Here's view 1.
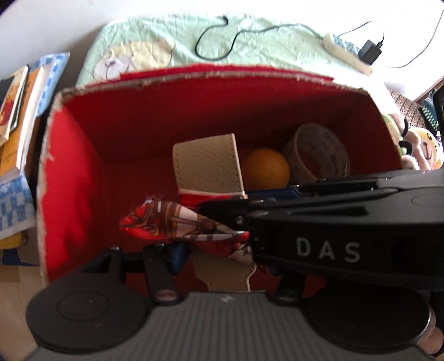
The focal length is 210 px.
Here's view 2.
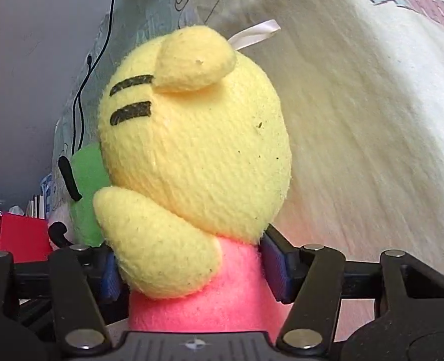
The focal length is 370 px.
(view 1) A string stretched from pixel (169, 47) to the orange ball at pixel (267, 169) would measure 30.2 centimeters.
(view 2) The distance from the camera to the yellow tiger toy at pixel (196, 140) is 10.2 centimeters.
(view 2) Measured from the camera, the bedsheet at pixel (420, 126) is 13.8 centimeters away.
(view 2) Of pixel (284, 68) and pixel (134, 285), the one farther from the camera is pixel (284, 68).
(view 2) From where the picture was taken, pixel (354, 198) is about 16.0 centimeters away.
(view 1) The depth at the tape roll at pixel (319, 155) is 27.2 centimeters.
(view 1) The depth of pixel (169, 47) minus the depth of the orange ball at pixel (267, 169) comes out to 10.9 centimeters.
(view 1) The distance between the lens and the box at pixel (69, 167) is 12.1 centimeters.
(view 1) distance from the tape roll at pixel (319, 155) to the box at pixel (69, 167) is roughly 29.2 centimeters
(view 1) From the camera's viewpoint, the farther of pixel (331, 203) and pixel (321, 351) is pixel (331, 203).
